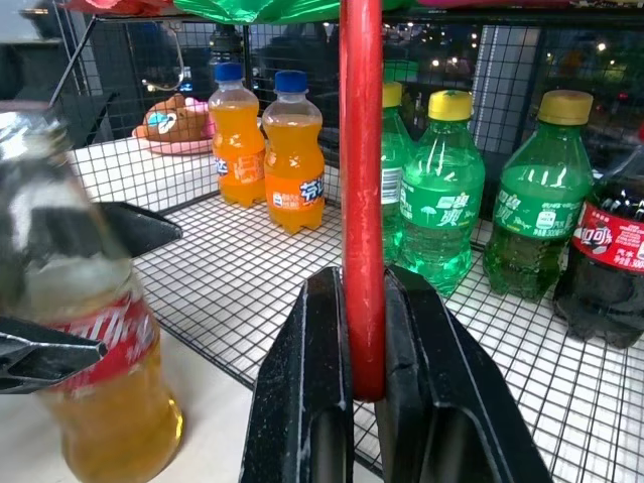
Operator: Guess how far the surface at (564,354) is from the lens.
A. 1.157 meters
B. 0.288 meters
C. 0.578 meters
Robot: B
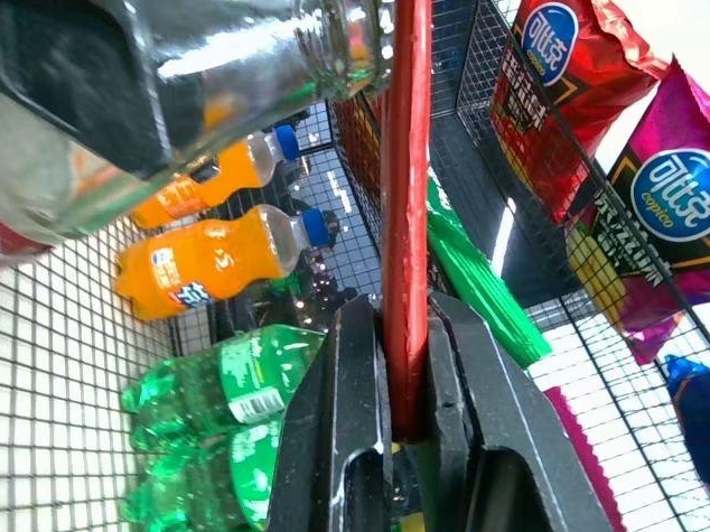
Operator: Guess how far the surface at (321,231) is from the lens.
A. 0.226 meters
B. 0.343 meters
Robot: B
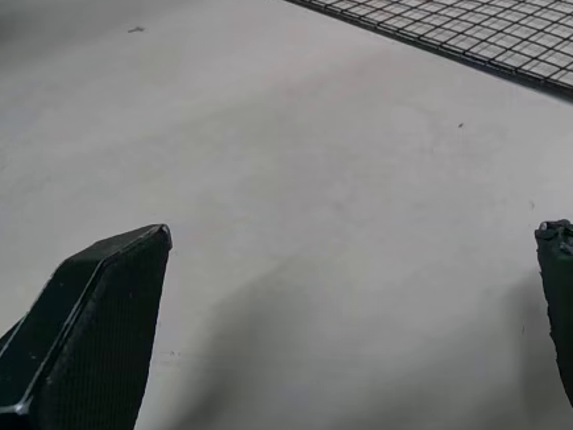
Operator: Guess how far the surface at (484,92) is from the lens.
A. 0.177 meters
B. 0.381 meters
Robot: A
